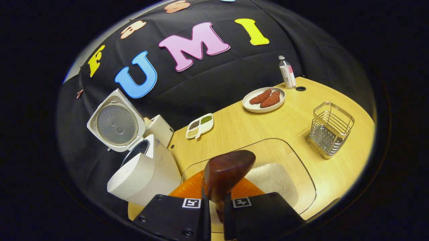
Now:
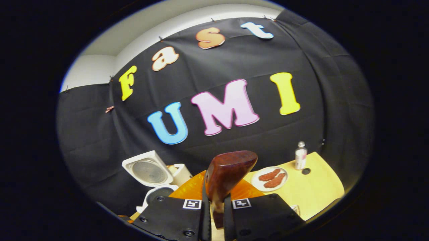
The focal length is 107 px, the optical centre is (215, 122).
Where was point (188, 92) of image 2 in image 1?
[155, 41]
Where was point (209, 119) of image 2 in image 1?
[178, 55]
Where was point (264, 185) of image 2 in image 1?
[261, 105]
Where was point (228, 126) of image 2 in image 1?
[200, 57]
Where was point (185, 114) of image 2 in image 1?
[153, 59]
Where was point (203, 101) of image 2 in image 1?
[171, 42]
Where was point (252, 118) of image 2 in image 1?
[223, 46]
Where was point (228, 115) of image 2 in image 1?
[197, 48]
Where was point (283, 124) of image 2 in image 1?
[257, 53]
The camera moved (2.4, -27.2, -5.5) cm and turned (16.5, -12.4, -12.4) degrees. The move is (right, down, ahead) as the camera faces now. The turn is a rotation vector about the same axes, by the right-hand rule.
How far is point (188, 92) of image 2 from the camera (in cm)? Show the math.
Match in image 1: (155, 41)
Lens distortion: too large to triangulate
Depth by eye ≈ 63.8 cm
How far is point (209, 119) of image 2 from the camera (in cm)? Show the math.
Match in image 1: (178, 55)
Lens distortion: too large to triangulate
Depth by eye ≈ 65.6 cm
